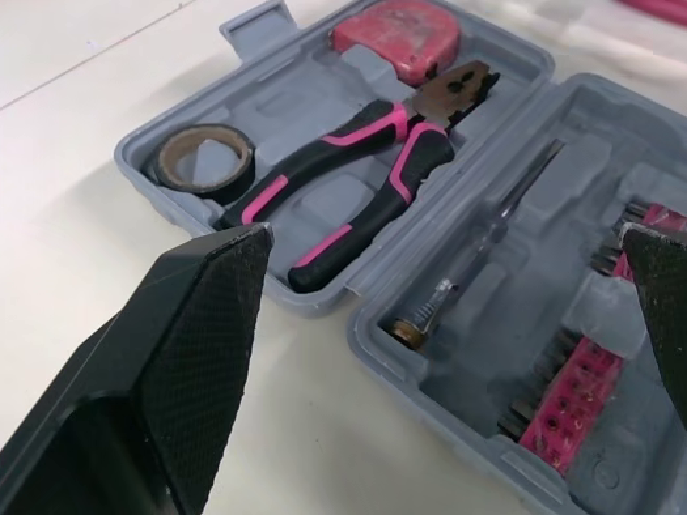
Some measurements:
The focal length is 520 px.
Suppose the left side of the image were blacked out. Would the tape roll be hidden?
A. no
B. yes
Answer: B
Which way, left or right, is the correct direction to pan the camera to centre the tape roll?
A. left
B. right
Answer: A
